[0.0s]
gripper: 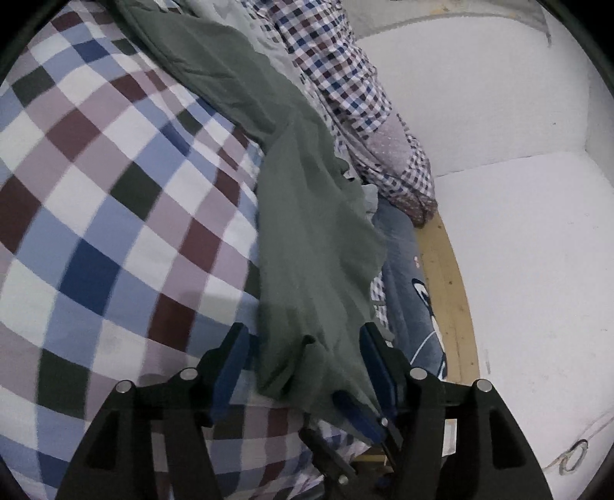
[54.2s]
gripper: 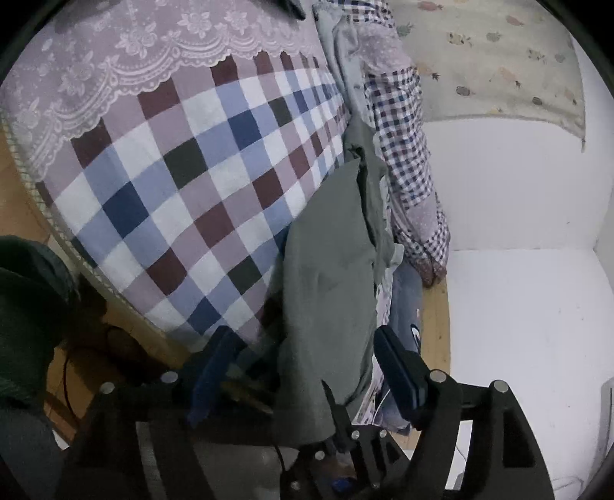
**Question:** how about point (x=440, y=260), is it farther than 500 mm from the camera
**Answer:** Yes

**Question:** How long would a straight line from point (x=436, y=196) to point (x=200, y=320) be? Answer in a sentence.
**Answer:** A string stretched from point (x=436, y=196) to point (x=200, y=320) would measure 1544 mm.

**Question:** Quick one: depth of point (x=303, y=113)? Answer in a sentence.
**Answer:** The camera sees point (x=303, y=113) at a depth of 208 mm.

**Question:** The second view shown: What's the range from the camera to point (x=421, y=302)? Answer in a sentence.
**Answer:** Relative to the camera, point (x=421, y=302) sits at a depth of 1323 mm.

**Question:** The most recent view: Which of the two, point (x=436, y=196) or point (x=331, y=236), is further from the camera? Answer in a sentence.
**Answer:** Between point (x=436, y=196) and point (x=331, y=236), the more distant from the lens is point (x=436, y=196).

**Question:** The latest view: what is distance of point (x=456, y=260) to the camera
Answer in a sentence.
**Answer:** The photo places point (x=456, y=260) at a depth of 1634 mm.

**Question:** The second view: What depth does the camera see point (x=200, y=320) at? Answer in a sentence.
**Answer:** The distance from the camera to point (x=200, y=320) comes out to 172 mm.

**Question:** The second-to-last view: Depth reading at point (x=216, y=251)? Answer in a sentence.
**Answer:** The distance from the camera to point (x=216, y=251) is 138 mm.

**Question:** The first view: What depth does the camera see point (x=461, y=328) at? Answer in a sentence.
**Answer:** The range from the camera to point (x=461, y=328) is 905 mm.

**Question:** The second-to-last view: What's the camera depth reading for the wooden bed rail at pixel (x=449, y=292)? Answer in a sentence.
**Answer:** The scene depth at the wooden bed rail at pixel (x=449, y=292) is 1022 mm.

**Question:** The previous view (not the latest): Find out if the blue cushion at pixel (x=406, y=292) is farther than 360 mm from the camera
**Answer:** Yes

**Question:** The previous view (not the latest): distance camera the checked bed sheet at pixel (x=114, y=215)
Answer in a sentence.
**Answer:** Seen from the camera, the checked bed sheet at pixel (x=114, y=215) lies at a depth of 82 mm.

